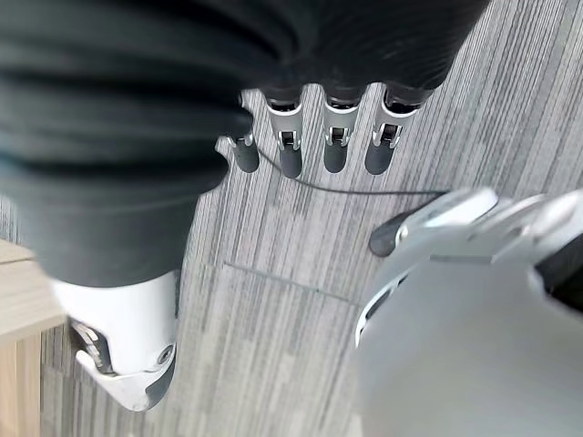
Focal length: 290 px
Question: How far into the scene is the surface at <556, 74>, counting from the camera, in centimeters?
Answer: 50.0 cm

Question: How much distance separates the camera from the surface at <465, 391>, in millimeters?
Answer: 130 mm

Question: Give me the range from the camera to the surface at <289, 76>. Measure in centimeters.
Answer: 8.6 cm

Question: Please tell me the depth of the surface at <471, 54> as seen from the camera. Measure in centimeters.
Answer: 52.6 cm

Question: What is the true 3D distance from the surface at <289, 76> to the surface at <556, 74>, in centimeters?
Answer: 68.5 cm

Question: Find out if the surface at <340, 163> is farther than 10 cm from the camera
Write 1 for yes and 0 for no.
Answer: 1

